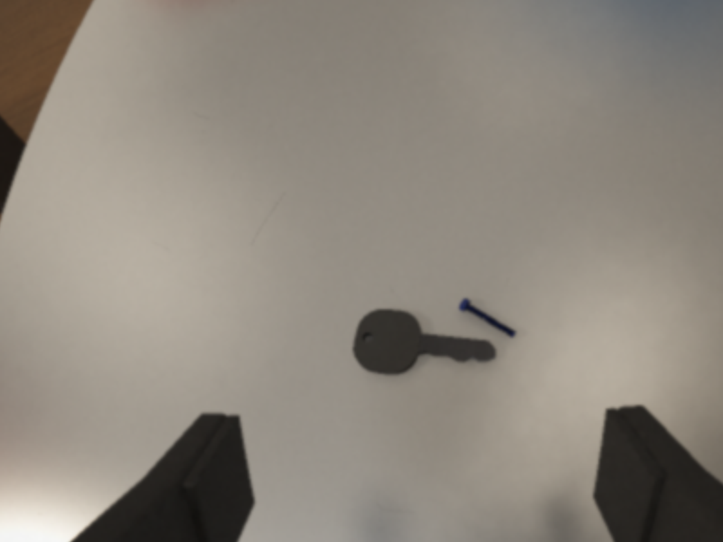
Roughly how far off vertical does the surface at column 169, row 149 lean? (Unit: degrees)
90°

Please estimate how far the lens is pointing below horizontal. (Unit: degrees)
57°

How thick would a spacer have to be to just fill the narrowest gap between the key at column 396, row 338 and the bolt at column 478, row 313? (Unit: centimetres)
0.5 centimetres

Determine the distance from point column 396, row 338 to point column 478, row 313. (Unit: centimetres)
3.1 centimetres

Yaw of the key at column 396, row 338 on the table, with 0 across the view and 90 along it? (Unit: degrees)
13°

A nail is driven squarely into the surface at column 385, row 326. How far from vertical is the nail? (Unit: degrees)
0°

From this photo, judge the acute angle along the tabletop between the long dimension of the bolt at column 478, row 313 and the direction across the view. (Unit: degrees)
40°

